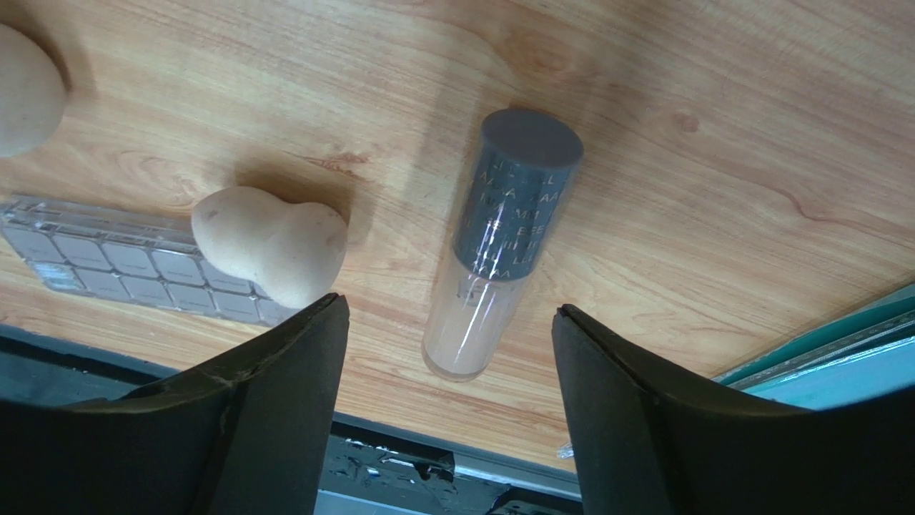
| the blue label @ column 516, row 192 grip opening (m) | 0.026 |
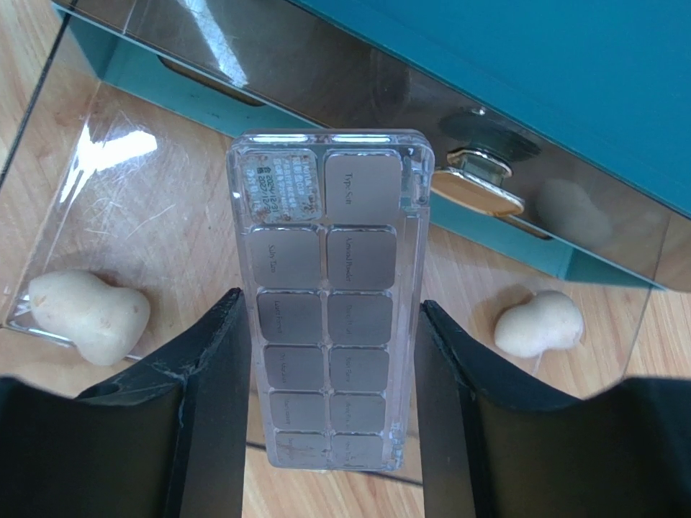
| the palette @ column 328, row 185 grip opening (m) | 0.050 |
